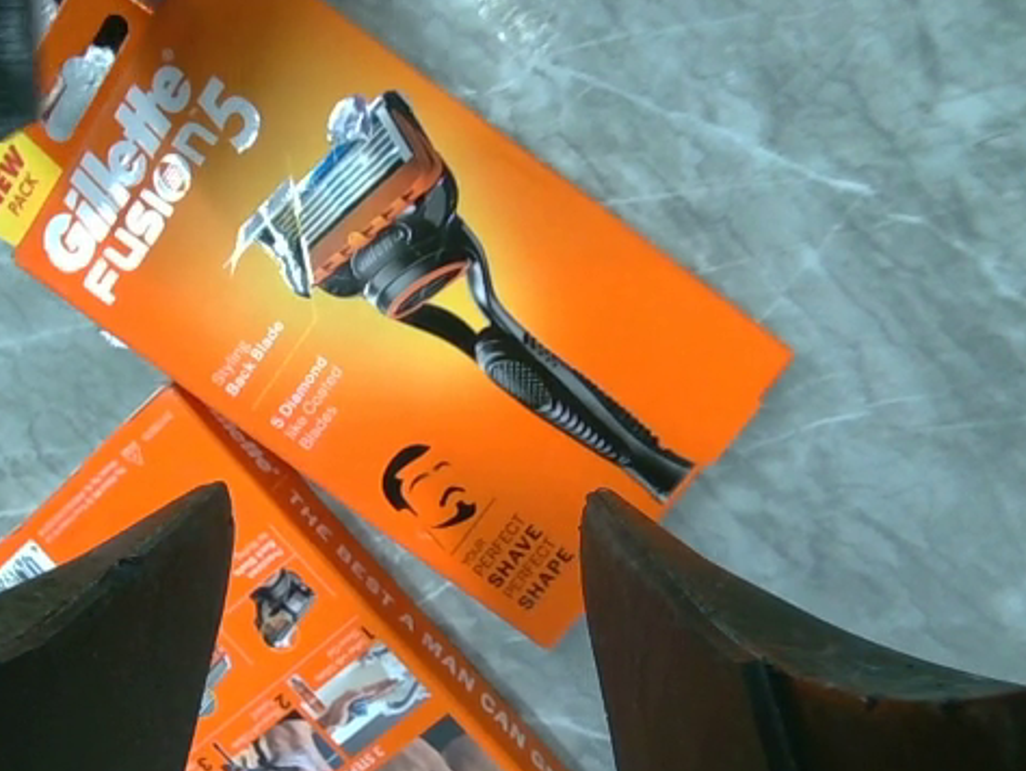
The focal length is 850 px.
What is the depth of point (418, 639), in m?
0.236
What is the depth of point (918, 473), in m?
0.230
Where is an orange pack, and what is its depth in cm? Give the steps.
Position in the image: (440, 330)
Edges: (237, 424), (468, 110)
Apparent size = sqrt((468 - 237)^2 + (424 - 110)^2) = 390 px
Real size ≈ 9.8 cm
Distance from the camera = focal length * real size / apparent size = 850 * 9.8 / 390 = 21.4 cm
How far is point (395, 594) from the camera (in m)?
0.244
